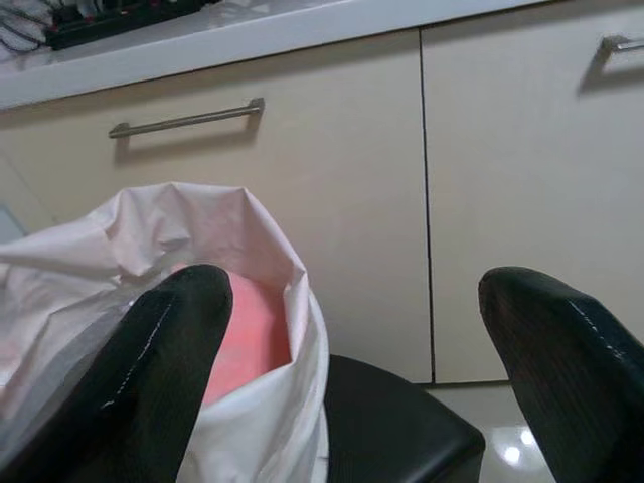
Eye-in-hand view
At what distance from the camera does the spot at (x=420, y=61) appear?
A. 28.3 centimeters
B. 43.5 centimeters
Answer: B. 43.5 centimeters
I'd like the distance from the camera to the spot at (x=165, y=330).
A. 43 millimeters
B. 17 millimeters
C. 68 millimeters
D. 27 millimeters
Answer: C. 68 millimeters
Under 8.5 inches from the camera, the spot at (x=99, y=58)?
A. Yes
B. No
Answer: B. No
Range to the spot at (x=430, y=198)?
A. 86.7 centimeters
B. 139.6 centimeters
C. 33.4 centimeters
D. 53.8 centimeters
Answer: D. 53.8 centimeters
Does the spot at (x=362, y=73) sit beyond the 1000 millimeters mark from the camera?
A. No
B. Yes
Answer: A. No
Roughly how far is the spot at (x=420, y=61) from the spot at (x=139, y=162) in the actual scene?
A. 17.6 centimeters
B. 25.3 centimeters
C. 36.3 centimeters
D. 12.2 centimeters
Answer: C. 36.3 centimeters
